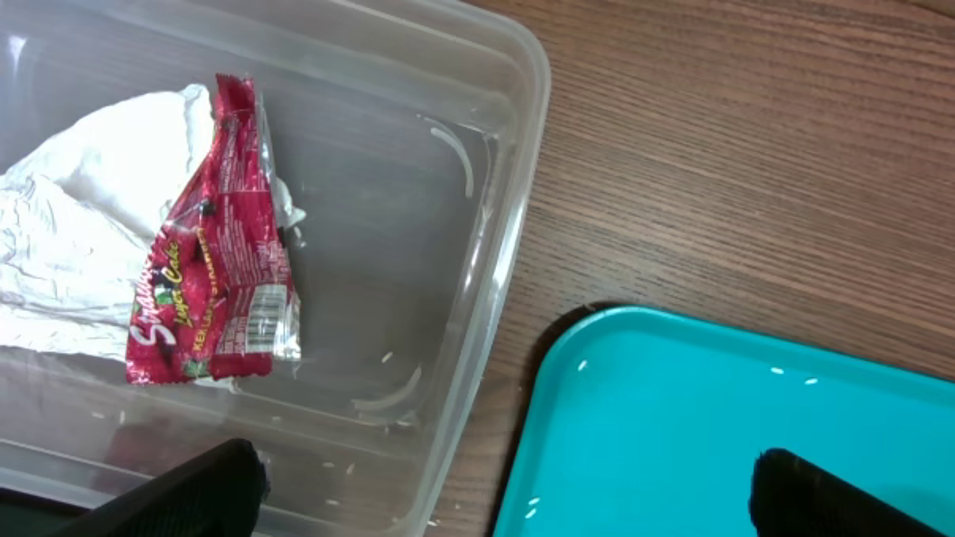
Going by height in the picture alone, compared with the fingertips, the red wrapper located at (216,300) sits higher.
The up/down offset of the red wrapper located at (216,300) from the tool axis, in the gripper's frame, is 31 mm down.
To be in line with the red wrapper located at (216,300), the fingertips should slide 127 mm to the left.
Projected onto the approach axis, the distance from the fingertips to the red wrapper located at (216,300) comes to 126 mm.
